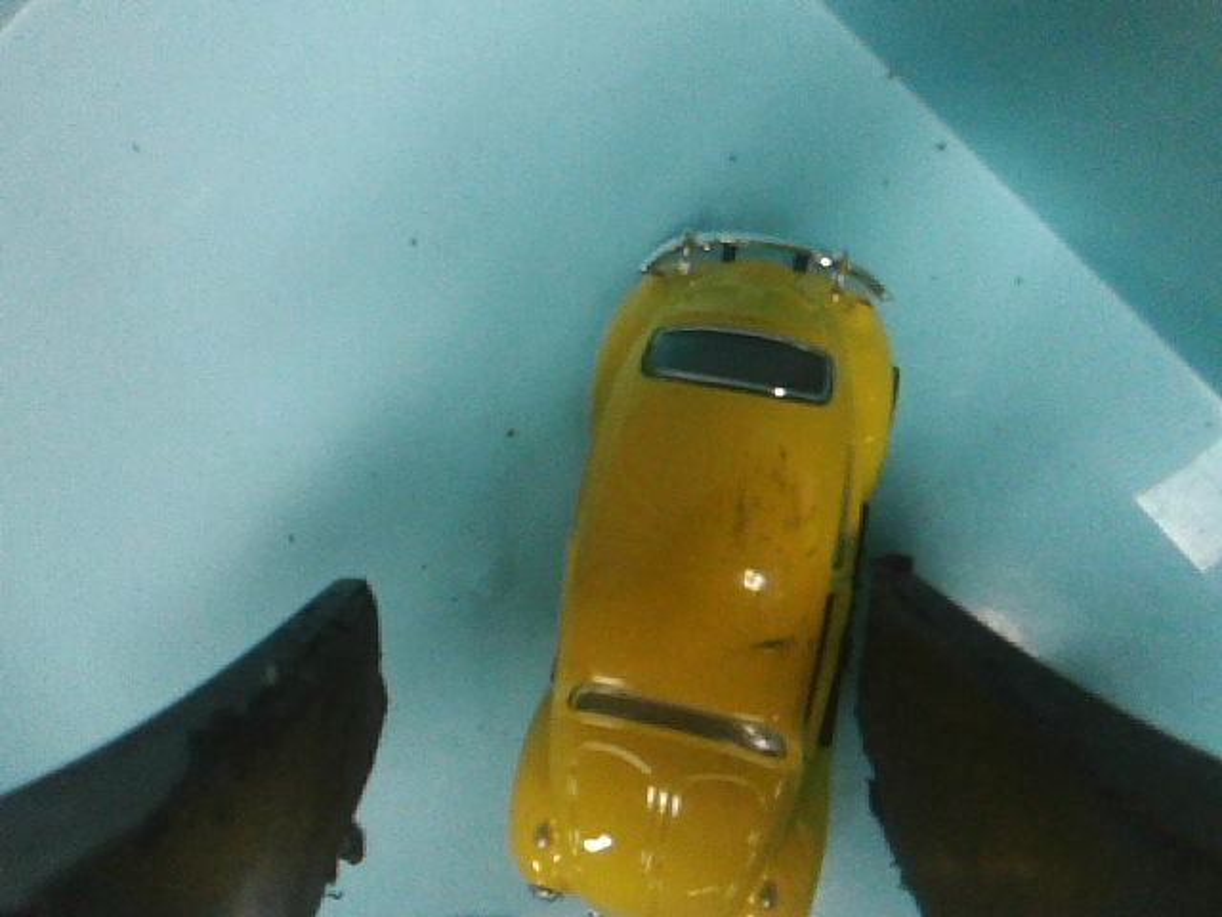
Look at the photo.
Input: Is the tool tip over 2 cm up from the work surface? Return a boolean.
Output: True
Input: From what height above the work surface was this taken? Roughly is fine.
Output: About 16 cm
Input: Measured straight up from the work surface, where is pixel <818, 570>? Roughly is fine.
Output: About 4 cm
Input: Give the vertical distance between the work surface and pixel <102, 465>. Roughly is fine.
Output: About 0 cm
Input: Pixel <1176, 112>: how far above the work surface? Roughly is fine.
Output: About 4 cm
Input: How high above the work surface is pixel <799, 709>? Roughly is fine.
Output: About 4 cm
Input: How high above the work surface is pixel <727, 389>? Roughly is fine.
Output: About 4 cm
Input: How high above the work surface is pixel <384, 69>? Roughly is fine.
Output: About 0 cm
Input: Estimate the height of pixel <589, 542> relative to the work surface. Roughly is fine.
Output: About 4 cm
